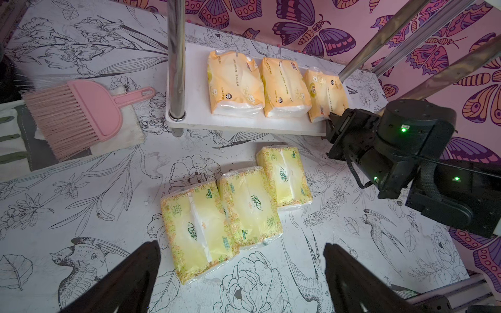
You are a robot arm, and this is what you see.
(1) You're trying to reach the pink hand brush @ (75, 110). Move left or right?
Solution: left
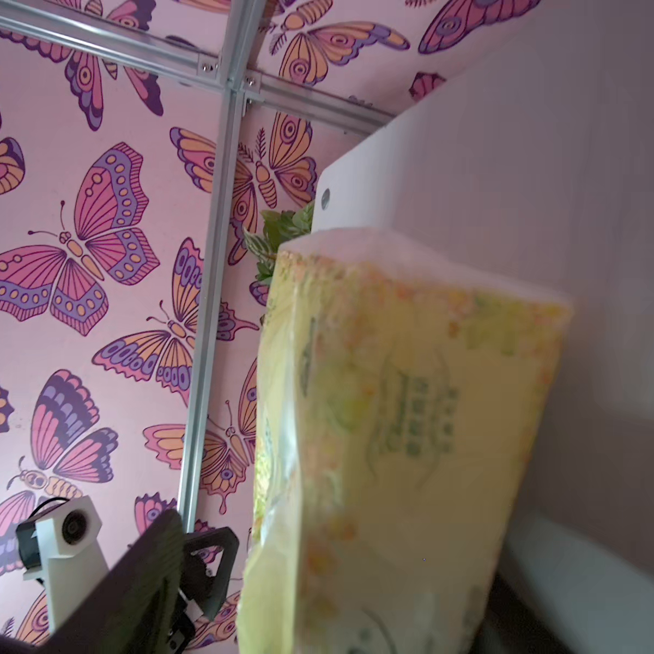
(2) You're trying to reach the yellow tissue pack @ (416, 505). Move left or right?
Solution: right
